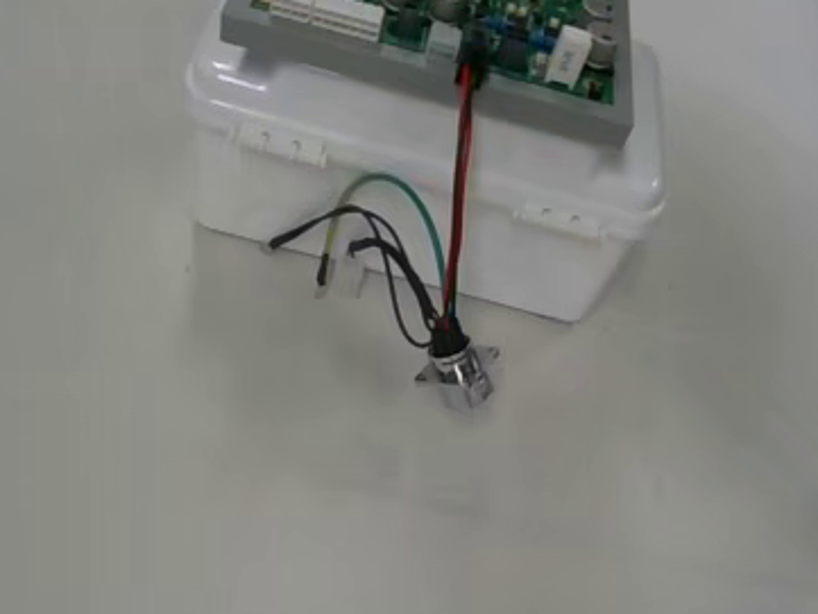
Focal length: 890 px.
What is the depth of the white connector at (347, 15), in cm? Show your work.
Real size ≈ 3.2 cm
Edge pixels: (314, 6), (381, 25)
Apparent size = √((381 − 314)² + (25 − 6)²) = 70 px
Distance from the camera = focal length × real size / apparent size = 890 × 3.2 / 70 = 40.7 cm
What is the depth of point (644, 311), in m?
0.556
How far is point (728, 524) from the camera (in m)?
0.478
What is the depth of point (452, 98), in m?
0.421
